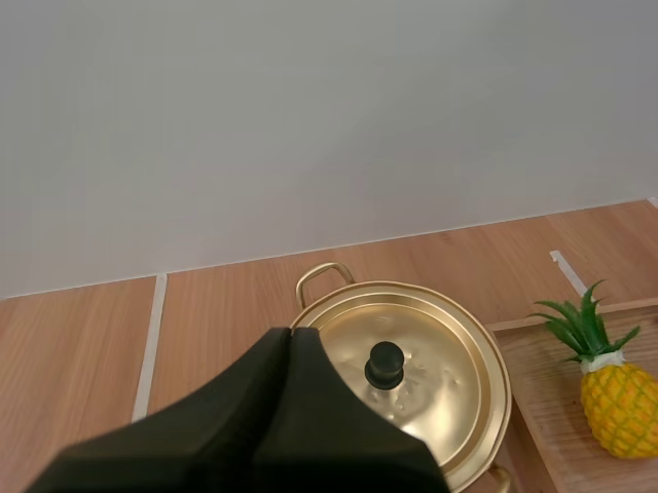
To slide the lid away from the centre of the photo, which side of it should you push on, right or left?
left
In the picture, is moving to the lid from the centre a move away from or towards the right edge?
towards
